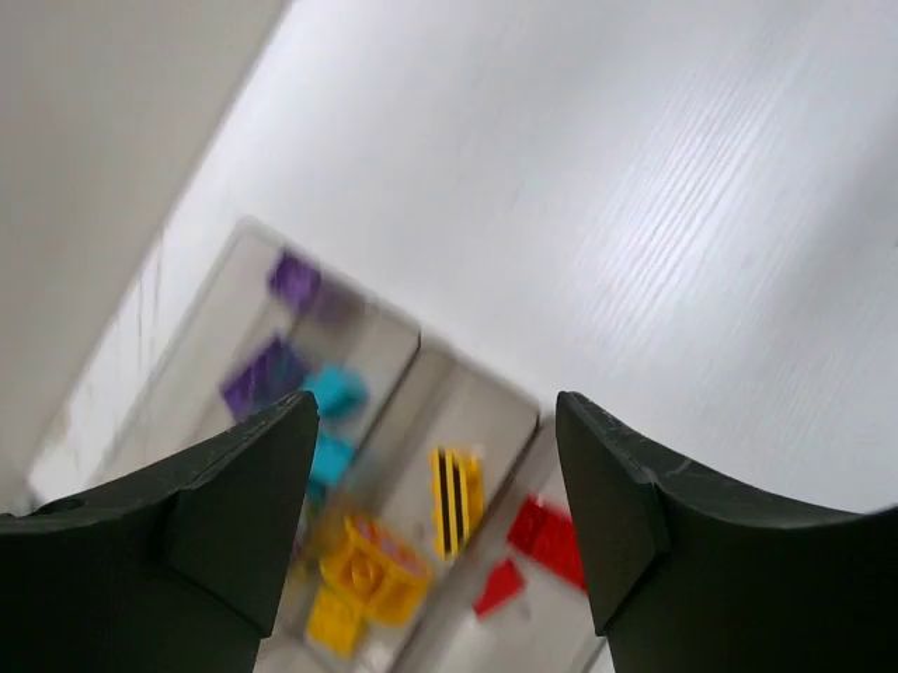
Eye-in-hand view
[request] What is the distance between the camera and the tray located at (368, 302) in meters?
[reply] 0.387 m.
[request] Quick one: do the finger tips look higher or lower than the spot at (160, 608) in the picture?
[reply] Higher.
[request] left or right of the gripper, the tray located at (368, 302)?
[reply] Left.
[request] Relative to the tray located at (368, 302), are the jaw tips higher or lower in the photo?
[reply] Lower.
